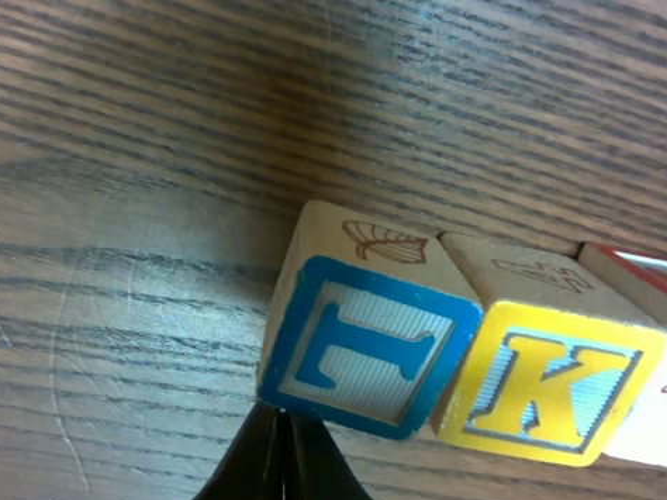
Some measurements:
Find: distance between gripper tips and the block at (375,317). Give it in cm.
3.8

